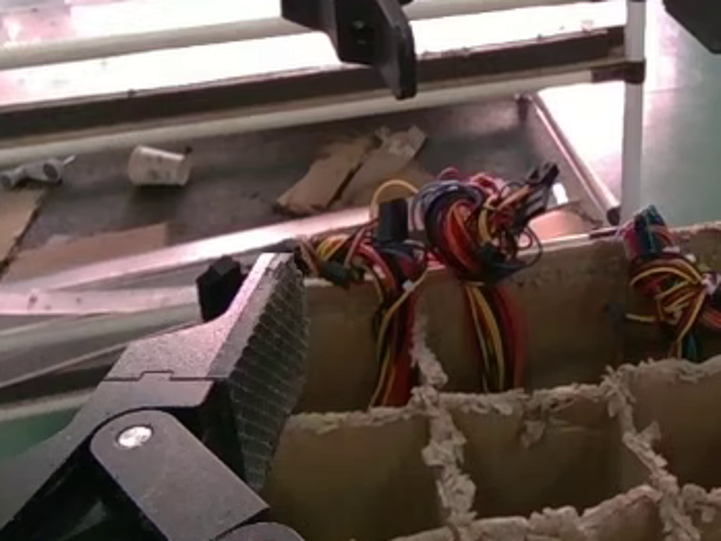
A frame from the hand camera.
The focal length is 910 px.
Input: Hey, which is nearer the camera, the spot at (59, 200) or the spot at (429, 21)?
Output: spot at (429, 21)
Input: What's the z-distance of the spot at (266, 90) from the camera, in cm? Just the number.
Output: 111.2
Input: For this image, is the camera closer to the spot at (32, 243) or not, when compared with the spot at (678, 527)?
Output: No
